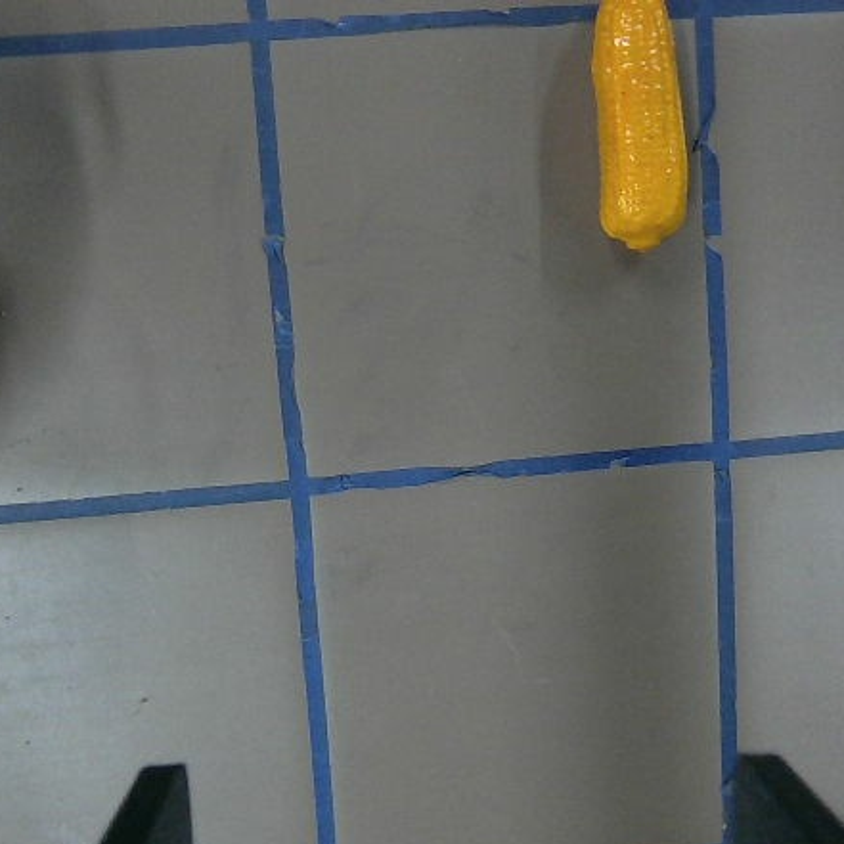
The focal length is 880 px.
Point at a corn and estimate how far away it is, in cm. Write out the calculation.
Position in the image: (642, 142)
Endpoints: (599, 126), (681, 121)
Size in the image = √((681 − 599)² + (126 − 121)²) = 82 px
Real size ≈ 3.9 cm
Depth = focal length × real size ÷ size in the image = 880 × 3.9 ÷ 82 = 41.9 cm
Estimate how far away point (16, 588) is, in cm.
47.0
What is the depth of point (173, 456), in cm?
46.9
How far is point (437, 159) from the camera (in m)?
0.464
